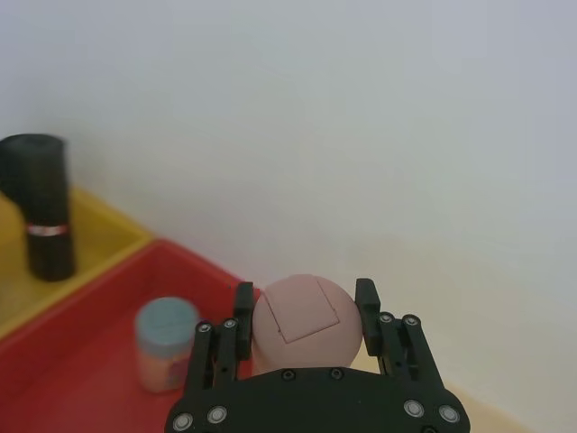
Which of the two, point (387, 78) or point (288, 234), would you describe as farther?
point (288, 234)

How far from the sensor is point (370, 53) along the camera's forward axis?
248 millimetres

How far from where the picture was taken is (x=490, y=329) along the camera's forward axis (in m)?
0.277

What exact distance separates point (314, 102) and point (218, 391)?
22.2 centimetres

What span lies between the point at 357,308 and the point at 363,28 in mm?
192

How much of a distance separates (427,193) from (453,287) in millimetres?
80

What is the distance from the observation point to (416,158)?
251 millimetres

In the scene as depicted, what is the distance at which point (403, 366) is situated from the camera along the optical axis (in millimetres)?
126

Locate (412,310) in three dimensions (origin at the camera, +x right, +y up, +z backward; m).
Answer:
(0.105, -0.081, -0.302)

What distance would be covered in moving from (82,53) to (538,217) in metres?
0.435

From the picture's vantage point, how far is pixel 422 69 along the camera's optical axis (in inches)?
9.17

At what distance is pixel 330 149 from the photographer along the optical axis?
0.912 ft

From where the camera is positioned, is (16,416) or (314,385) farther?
(16,416)

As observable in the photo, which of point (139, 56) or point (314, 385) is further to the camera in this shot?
point (139, 56)

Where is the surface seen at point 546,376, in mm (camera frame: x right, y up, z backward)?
(200, -125, -274)

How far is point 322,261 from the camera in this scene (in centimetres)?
32.3

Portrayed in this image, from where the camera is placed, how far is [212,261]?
380mm
